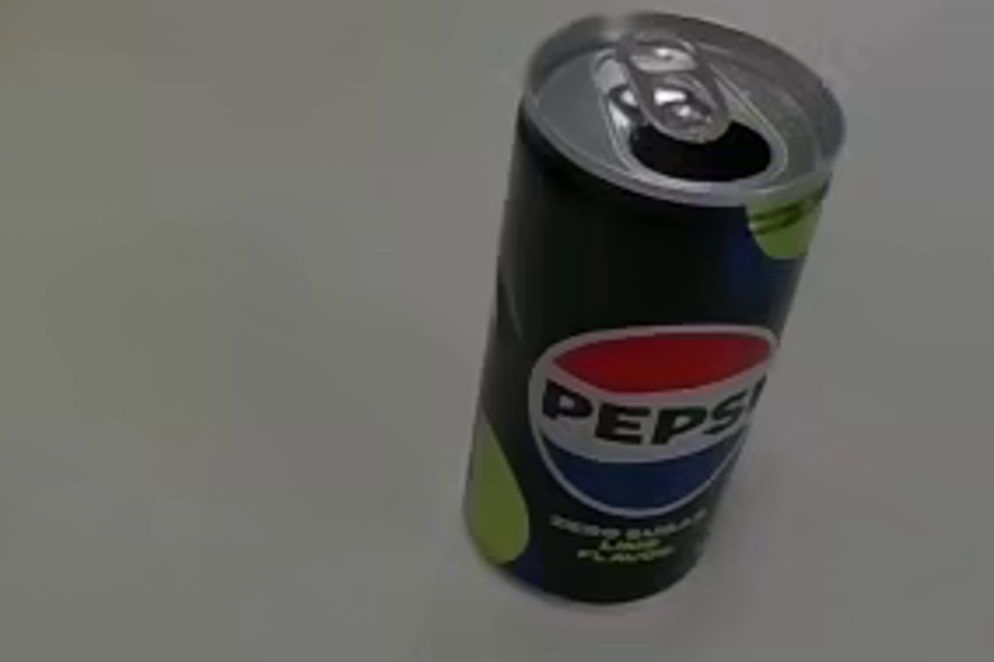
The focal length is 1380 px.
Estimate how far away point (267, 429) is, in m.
0.30
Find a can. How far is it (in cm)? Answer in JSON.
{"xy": [649, 313], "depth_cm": 21.9}
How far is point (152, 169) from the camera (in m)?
0.36
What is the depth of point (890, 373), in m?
0.34
